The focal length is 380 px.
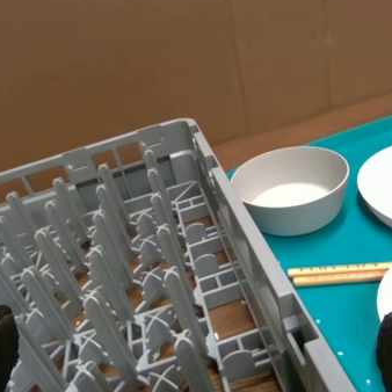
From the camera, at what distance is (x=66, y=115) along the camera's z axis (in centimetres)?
56.9

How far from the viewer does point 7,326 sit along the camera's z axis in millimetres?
92

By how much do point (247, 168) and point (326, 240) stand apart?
123mm

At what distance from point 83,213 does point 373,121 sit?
43.7 cm

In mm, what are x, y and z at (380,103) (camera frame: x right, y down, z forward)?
(302, -151, 608)

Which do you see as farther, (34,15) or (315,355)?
(34,15)

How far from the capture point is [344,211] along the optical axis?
0.38 meters

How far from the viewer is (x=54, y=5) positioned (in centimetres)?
49.7

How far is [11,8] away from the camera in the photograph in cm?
49.2

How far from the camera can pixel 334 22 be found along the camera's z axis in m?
0.57

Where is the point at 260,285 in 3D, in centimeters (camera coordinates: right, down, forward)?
(3.9, 5.5, 22.9)

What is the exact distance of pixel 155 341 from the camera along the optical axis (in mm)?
287

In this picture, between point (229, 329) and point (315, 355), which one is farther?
point (229, 329)

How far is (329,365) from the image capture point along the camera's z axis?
14.6cm

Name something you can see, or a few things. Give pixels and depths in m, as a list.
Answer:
- brown cardboard wall (60, 65): 0.534 m

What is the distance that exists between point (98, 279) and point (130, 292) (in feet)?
0.26

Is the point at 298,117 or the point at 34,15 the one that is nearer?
the point at 34,15

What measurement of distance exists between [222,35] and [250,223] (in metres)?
0.40
